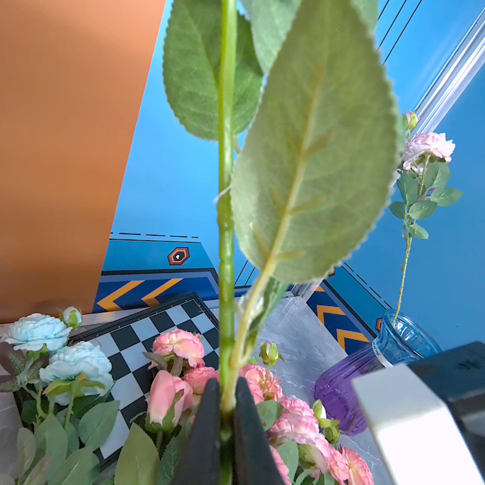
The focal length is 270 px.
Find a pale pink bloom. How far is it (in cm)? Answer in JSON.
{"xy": [178, 342], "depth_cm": 38.6}
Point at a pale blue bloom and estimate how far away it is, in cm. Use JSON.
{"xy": [38, 330], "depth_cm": 30.9}
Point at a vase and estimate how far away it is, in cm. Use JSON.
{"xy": [402, 344], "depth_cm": 41.6}
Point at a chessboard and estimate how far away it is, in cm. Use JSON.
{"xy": [124, 337], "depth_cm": 42.8}
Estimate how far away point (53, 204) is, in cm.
35.6
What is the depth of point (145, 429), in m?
0.316
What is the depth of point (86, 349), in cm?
32.2
